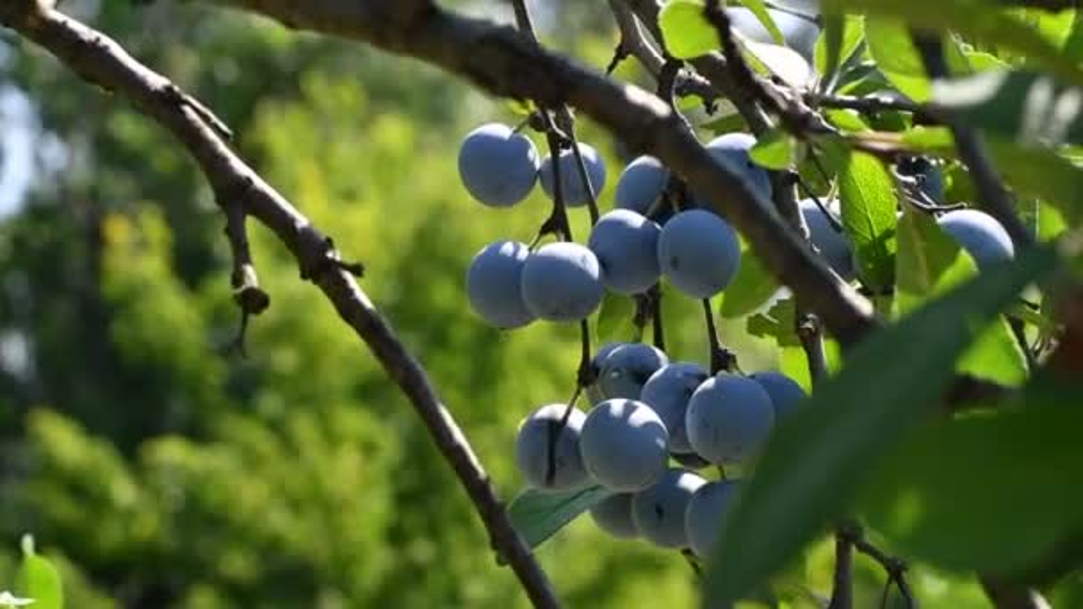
The camera is separated from the blue plum near [624, 446] by 91 centimetres.
Of the two, the plum near [729, 419] and the green leaf near [939, 276], the one nearest the camera is the green leaf.
Of the spot at pixel [934, 513] and the plum stem near [716, 348], the shallower in depth is the spot at pixel [934, 513].
The distance from the camera to the spot at pixel [781, 451] comes out to 55 centimetres.
The distance from the camera to the spot at pixel [565, 481] is 98 centimetres.
As far as I can tell, the spot at pixel [975, 296] is 56 centimetres from the camera.
